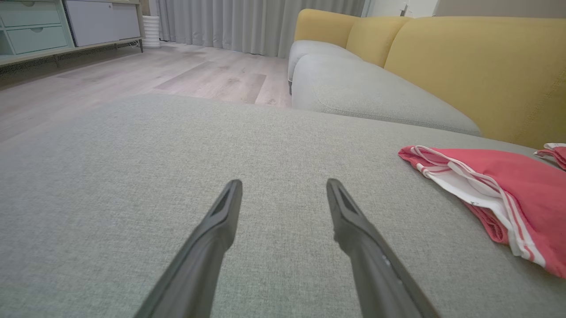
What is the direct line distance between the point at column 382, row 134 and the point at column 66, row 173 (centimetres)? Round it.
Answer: 41
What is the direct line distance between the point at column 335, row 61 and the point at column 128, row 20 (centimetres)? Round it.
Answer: 229
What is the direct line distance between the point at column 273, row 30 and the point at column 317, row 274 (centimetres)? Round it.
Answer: 377
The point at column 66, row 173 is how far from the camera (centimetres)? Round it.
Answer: 21
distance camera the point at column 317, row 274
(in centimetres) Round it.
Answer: 16
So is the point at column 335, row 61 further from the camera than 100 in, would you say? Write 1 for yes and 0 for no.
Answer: 0
